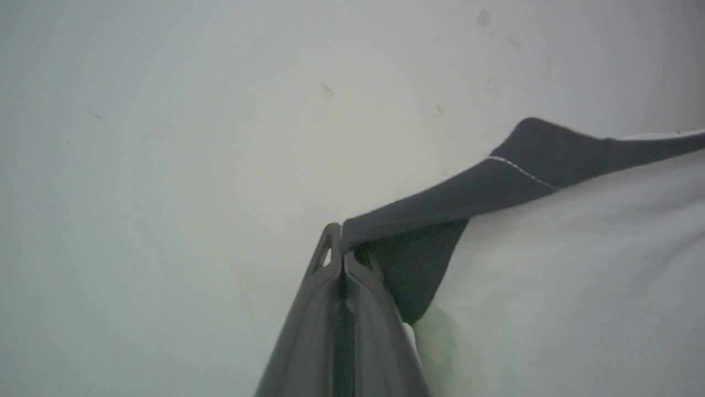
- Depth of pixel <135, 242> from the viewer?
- ~26.6cm
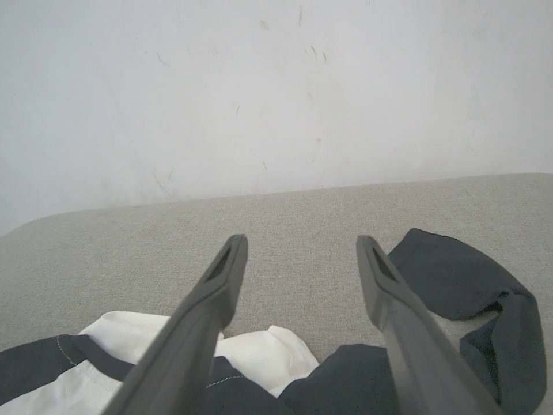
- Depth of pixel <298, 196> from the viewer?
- ~48.0cm
